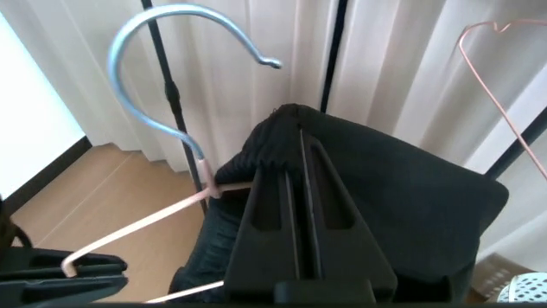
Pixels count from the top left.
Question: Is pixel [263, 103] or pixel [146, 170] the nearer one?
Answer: Pixel [263, 103]

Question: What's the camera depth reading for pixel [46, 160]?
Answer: 1409 millimeters

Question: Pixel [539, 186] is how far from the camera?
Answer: 694 millimeters

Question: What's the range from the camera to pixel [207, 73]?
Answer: 797 millimeters

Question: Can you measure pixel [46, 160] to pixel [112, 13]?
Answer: 1103 millimeters

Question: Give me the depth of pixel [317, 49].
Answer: 625 millimeters

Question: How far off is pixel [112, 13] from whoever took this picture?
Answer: 714 millimeters

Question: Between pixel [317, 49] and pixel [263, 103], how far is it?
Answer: 249 millimeters

